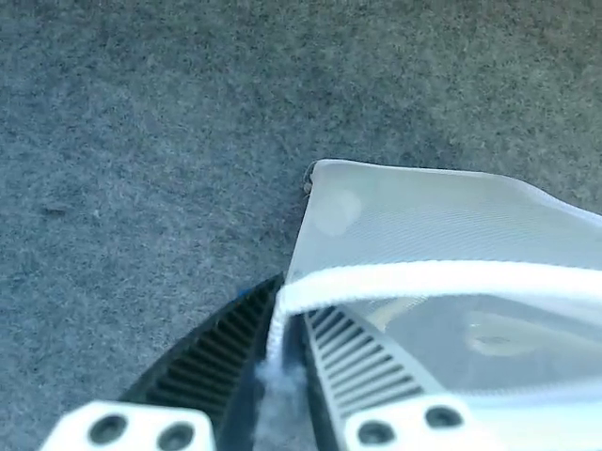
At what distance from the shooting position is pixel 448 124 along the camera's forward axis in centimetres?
30.0

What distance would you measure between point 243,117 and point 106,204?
0.350 ft

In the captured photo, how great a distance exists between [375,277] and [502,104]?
256 millimetres

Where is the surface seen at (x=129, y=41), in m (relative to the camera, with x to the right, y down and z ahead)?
(-0.113, -0.121, 0.286)

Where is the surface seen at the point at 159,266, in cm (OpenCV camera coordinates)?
(-9.2, 2.9, 28.1)

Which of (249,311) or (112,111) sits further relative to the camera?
(112,111)

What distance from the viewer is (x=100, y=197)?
0.918ft

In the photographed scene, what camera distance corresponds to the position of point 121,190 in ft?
0.92

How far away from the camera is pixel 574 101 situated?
1.007 feet

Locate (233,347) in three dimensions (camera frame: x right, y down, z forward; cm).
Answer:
(-1.5, 3.0, 10.2)

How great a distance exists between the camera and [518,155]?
302 mm

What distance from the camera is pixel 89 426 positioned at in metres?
0.07

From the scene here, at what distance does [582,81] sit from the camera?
308 millimetres

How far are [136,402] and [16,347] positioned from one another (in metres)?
0.25

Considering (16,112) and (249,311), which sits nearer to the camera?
(249,311)

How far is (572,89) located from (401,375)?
30.9 centimetres

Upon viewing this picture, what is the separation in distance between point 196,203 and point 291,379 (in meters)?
0.20

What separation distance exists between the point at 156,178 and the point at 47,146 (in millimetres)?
73

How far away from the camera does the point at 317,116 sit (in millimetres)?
294

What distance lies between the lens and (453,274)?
98 millimetres
